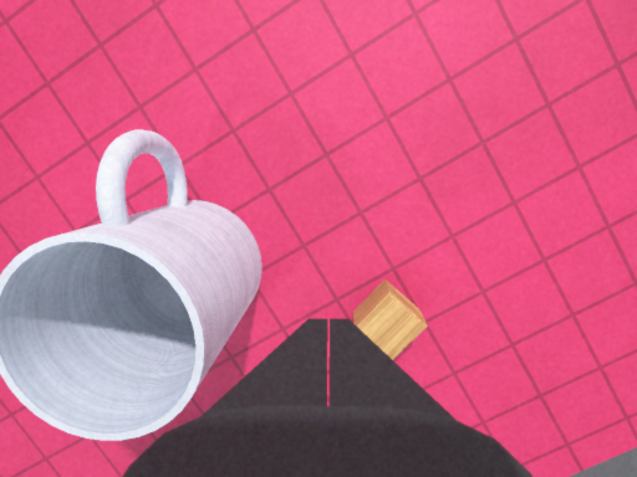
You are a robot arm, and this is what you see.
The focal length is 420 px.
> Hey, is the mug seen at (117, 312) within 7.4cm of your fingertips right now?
No.
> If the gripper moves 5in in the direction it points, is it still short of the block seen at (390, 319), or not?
No.
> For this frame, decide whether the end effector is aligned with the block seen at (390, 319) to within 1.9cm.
No.
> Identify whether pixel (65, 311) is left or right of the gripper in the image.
Left.
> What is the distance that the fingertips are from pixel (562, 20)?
20.5cm.
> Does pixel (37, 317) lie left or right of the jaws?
Left.
